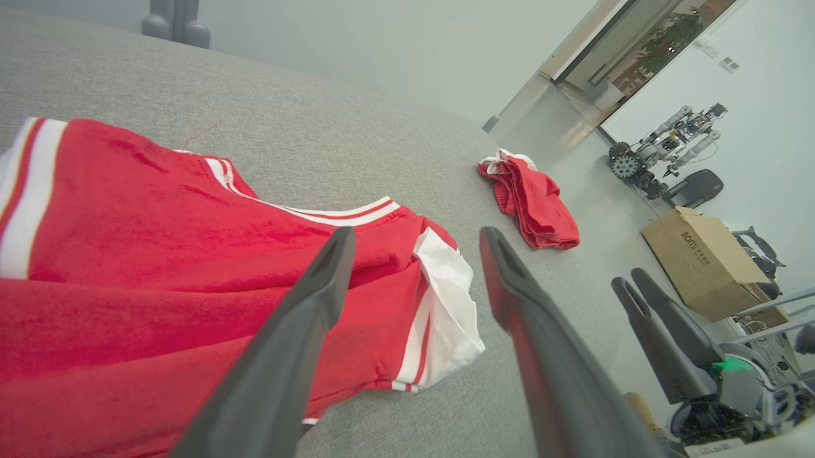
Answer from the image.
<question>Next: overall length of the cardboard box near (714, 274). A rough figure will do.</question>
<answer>The estimated length of the cardboard box near (714, 274) is 71 centimeters.</answer>
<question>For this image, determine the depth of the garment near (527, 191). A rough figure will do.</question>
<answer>The z-distance from the camera to the garment near (527, 191) is 41 centimeters.</answer>
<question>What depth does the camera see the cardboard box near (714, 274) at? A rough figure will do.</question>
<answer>The depth at the cardboard box near (714, 274) is 169 centimeters.</answer>
